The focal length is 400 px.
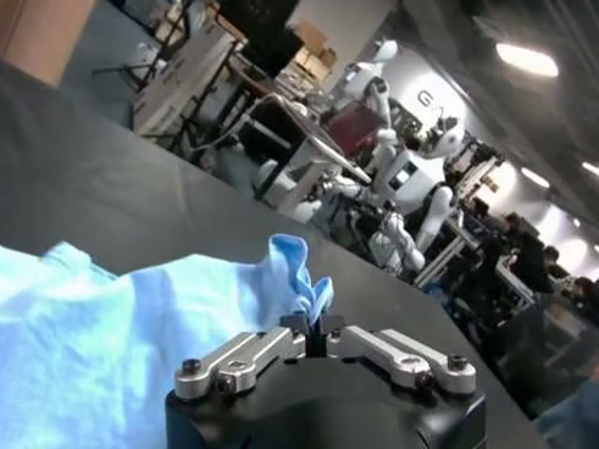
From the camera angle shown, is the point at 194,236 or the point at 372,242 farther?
the point at 372,242

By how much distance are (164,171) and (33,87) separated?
17.1 centimetres

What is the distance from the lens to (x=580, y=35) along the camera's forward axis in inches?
162.62

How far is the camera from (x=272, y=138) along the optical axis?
391.8cm

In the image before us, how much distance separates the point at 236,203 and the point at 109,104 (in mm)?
2512

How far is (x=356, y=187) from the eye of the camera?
2.295m

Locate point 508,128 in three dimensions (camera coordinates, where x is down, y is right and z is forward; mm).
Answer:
(-1473, 3214, 6178)

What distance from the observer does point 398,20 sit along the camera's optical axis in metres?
6.090

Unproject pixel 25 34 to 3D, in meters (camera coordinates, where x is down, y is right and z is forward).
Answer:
(-0.693, -1.005, 1.446)

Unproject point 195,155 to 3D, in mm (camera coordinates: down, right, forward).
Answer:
(-395, -596, 2298)

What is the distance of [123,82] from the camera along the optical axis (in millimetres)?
3168

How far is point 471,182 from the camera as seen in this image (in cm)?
259.4

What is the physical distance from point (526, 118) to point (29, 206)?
6984 mm

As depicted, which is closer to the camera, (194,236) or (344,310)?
(194,236)

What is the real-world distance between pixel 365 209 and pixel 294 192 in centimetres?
36.4

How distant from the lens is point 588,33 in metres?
4.024

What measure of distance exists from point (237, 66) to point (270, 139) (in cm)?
169.8

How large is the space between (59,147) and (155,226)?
0.125m

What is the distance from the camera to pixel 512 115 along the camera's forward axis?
6095 millimetres

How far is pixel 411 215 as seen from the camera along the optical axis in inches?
81.40

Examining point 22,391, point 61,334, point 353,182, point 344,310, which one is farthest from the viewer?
point 353,182

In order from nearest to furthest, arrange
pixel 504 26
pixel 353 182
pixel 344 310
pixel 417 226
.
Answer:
pixel 344 310 < pixel 417 226 < pixel 353 182 < pixel 504 26

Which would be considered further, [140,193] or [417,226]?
[417,226]
